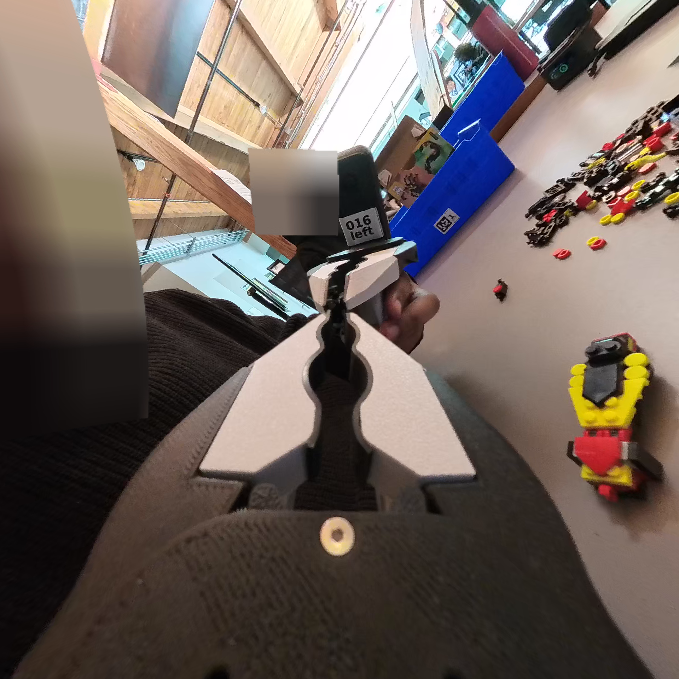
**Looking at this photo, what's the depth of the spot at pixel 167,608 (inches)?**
The depth is 1.6 in.

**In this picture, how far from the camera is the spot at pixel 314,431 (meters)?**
I'd say 0.074 m.

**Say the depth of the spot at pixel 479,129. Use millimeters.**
Approximately 469 mm.

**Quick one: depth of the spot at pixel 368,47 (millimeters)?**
Close to 4869 mm.

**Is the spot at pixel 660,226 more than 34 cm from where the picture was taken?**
No

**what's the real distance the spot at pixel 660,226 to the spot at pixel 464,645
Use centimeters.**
About 27.0 cm.

